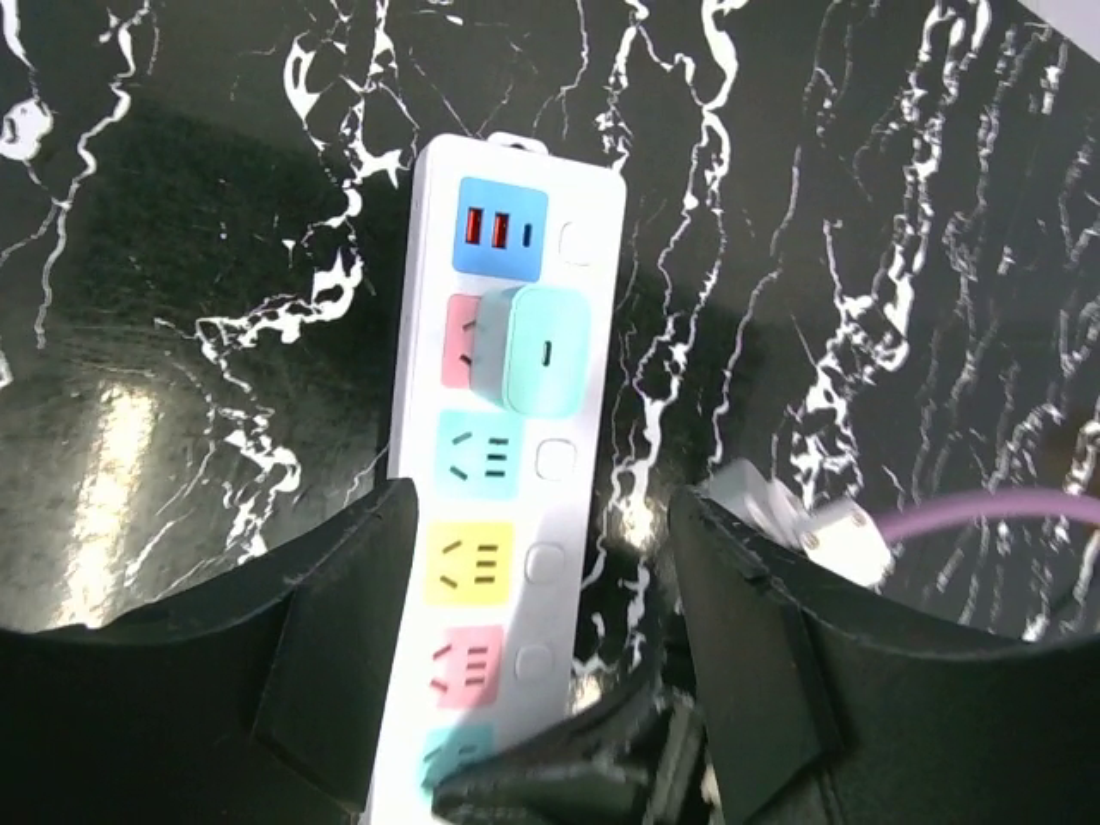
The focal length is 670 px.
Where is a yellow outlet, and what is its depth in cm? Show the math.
Pixel: (468, 550)
Opposite edges: (427, 564), (509, 564)
Span in the image = 509 - 427 = 82 px
Actual span: about 3.2 cm
Distance from the camera = focal length * actual span / span in the image = 670 * 3.2 / 82 = 26.1 cm
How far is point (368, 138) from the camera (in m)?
0.253
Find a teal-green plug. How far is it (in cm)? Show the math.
Pixel: (533, 330)
Opposite edges: (525, 416), (538, 286)
Span in the image = sqrt((538 - 525)^2 + (416 - 286)^2) = 131 px
Actual span: about 4.1 cm
Distance from the camera = focal length * actual span / span in the image = 670 * 4.1 / 131 = 21.0 cm
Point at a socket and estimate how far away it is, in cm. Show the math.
Pixel: (468, 657)
Opposite edges: (437, 667), (499, 667)
Span in the image = 499 - 437 = 62 px
Actual span: about 2.4 cm
Distance from the camera = focal length * actual span / span in the image = 670 * 2.4 / 62 = 25.9 cm
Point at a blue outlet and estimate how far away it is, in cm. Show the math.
Pixel: (502, 215)
Opposite edges: (494, 275), (506, 185)
Span in the image = sqrt((506 - 494)^2 + (275 - 185)^2) = 91 px
Actual span: about 3.3 cm
Distance from the camera = focal length * actual span / span in the image = 670 * 3.3 / 91 = 24.3 cm
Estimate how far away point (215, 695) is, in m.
0.063
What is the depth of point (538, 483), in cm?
26.2
